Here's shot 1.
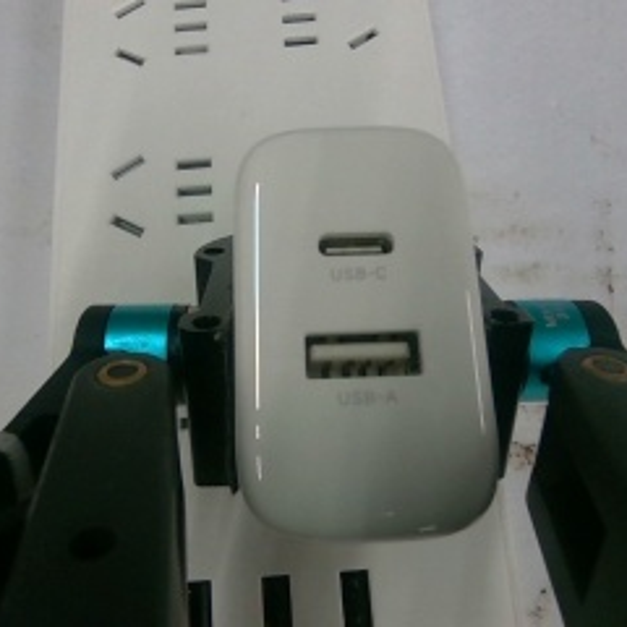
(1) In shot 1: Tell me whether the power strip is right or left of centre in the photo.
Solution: Left
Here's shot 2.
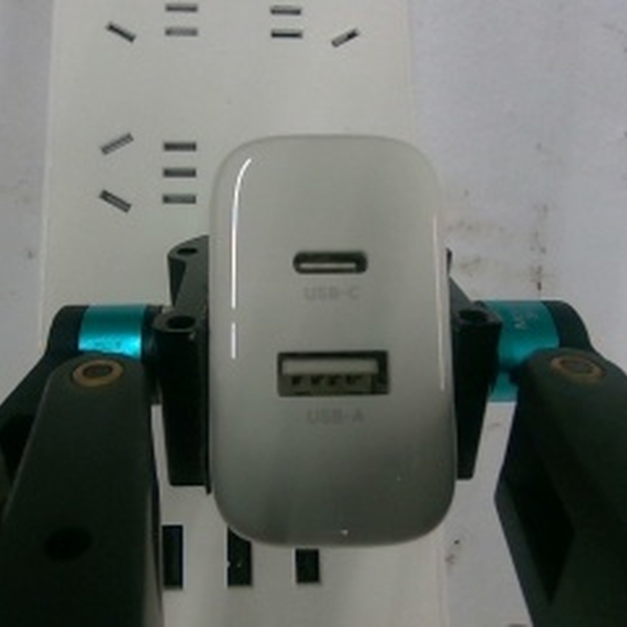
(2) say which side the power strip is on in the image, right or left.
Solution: Left
